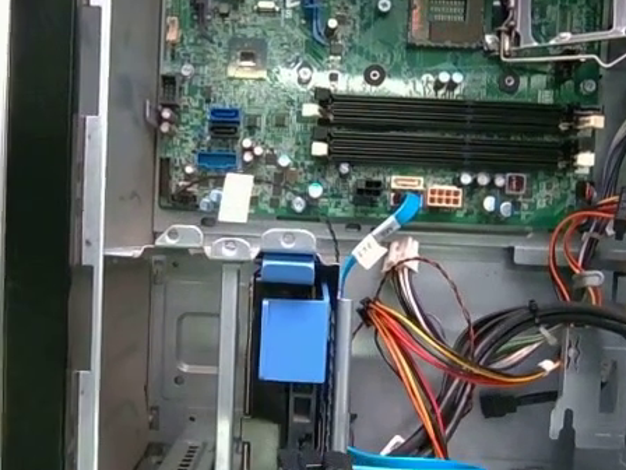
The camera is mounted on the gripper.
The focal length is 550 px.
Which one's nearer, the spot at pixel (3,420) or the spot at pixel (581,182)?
The spot at pixel (3,420)

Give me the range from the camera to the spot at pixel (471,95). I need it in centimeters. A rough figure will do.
32 cm

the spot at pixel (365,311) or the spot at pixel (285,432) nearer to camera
The spot at pixel (285,432)

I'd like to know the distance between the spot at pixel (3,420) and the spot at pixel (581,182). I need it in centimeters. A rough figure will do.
30 cm

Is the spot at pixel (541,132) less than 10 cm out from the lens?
No

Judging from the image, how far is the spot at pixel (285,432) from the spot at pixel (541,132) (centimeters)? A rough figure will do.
23 cm

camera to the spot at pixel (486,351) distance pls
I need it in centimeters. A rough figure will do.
28 cm

